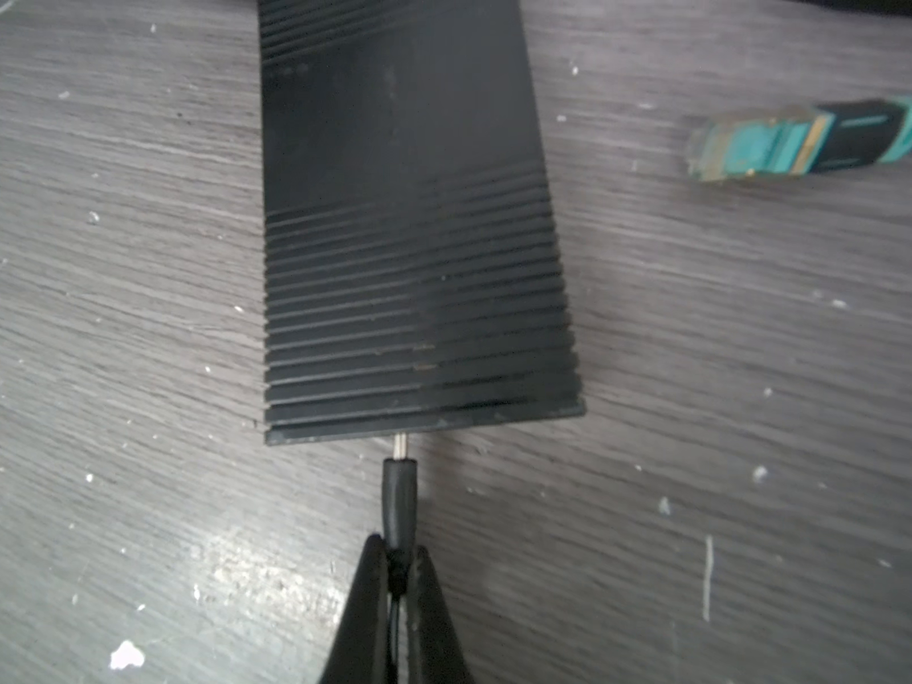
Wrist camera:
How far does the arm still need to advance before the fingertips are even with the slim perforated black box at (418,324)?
Estimated 0.015 m.

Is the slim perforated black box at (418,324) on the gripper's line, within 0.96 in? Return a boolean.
False

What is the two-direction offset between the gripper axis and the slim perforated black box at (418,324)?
The gripper should go 0.002 m right and 0.054 m up.

